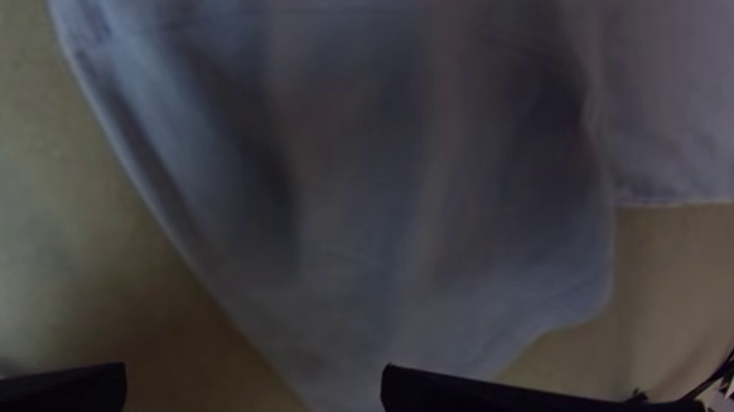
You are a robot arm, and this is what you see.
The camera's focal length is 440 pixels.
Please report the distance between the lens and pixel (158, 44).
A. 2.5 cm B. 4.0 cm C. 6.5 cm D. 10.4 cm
D. 10.4 cm
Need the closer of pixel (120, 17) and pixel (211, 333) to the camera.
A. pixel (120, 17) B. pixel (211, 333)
A. pixel (120, 17)
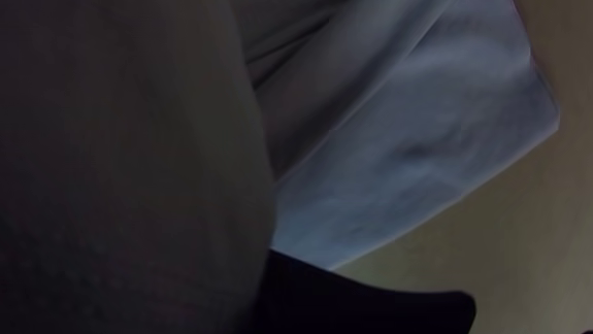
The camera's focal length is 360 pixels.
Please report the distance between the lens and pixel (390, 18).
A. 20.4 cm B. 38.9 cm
A. 20.4 cm
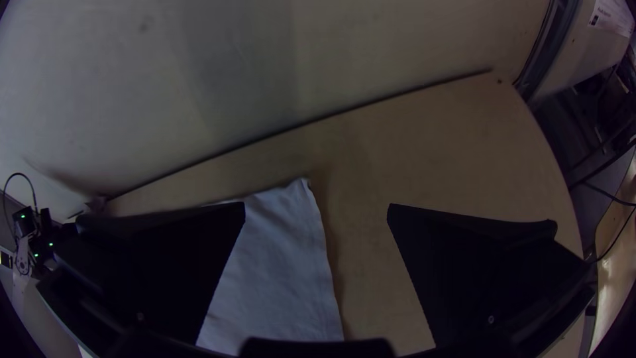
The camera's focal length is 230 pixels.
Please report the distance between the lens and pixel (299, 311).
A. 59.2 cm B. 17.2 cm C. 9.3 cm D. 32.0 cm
B. 17.2 cm
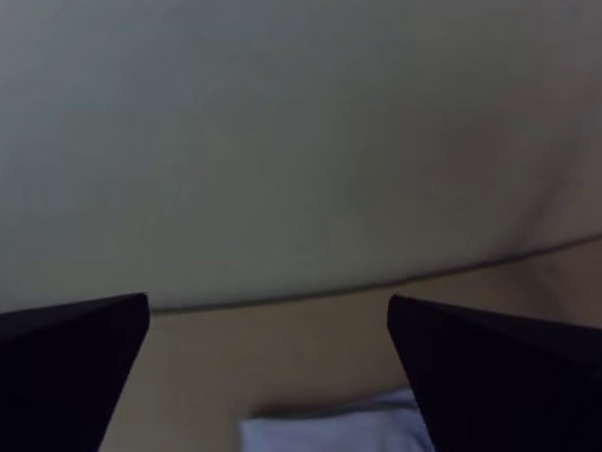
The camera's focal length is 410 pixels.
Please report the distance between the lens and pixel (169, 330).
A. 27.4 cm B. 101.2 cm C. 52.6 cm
C. 52.6 cm
